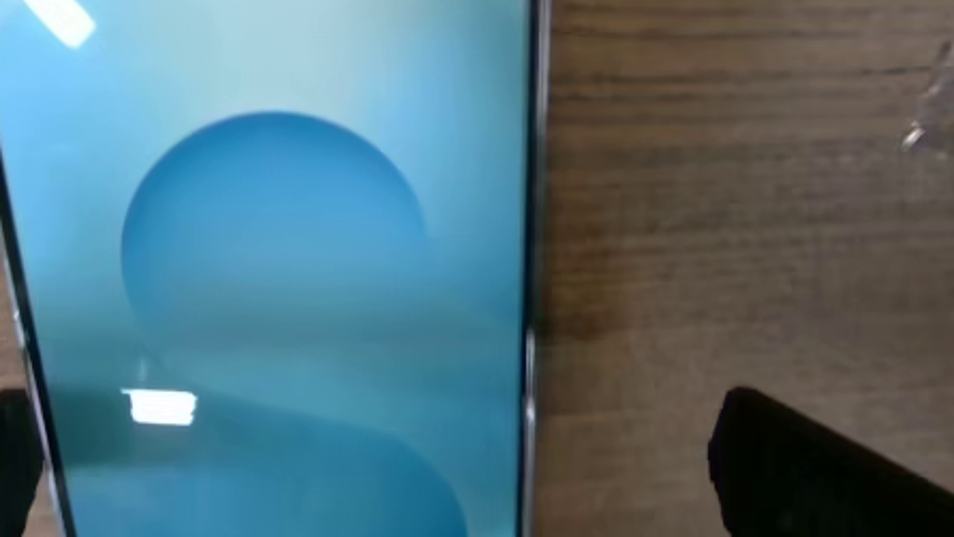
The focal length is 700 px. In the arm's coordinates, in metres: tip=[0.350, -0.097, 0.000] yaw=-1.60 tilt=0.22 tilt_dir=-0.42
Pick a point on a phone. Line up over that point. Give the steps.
Phone: at (259, 67)
Spot straight below the gripper: (370, 383)
Error right in the image ≈ -0.014 m
Error up in the image ≈ 0.048 m
Image right, in the arm's axes = (cos(yaw), sin(yaw)) = (cos(-1.60), sin(-1.60)) = (-0.029, -1.000)
Image up, in the arm's axes = (-sin(yaw), cos(yaw)) = (1.000, -0.029)
Move = error right × image right + error up × image up = -0.014 × (-0.029, -1.000) + 0.048 × (1.000, -0.029) = (0.048, 0.013) m
New position = tip + move = (0.350, -0.097) + (0.048, 0.013) = (0.398, -0.084) m
Length of the move = √(0.048² + 0.013²) = 0.050 m
Lined up before the move (within 0.02 m)? 0.050 ≥ 0.02, so no
